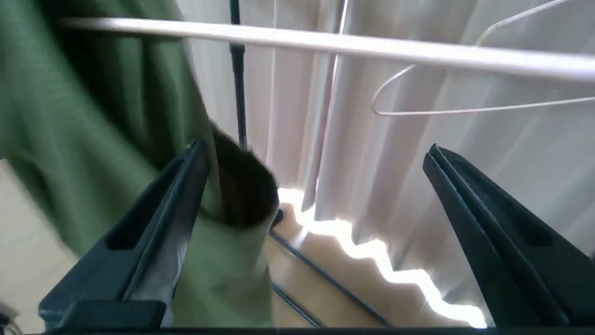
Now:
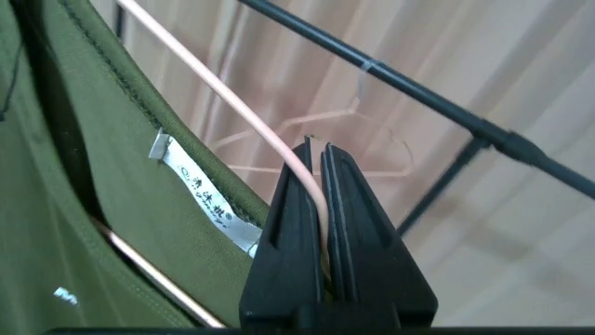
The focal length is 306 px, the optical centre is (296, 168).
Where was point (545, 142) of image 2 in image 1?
out of view
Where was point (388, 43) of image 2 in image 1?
out of view
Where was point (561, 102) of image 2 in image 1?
out of view
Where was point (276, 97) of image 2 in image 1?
[423, 26]
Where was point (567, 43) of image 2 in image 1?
out of view
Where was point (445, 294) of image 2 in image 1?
out of view
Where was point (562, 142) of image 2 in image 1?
out of view
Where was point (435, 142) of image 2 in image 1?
out of view
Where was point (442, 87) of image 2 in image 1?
out of view
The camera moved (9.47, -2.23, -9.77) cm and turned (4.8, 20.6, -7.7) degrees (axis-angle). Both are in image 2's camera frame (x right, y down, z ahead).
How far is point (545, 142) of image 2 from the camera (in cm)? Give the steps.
In image 1: out of view, so can't triangulate
Estimated depth ≈ 55.7 cm
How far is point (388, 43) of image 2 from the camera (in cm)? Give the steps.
In image 1: out of view, so can't triangulate
Estimated depth ≈ 58.0 cm
